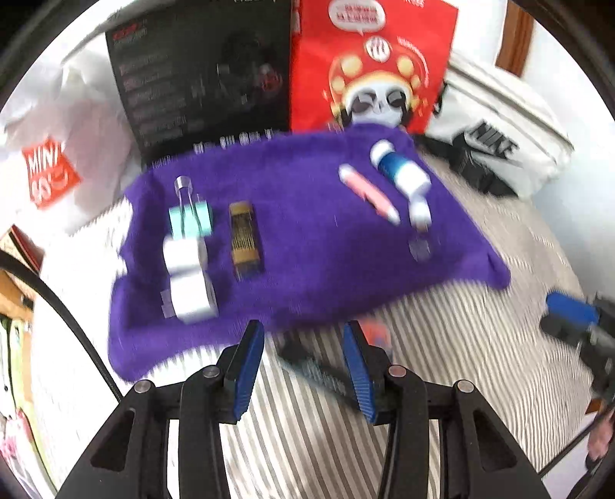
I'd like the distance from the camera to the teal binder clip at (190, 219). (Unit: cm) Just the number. 20.3
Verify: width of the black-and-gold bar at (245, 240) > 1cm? yes
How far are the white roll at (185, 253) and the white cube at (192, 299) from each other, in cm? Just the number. 4.2
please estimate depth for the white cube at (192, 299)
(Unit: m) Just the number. 0.153
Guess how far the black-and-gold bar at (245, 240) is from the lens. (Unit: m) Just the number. 0.198
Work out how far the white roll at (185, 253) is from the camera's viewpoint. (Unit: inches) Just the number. 6.8
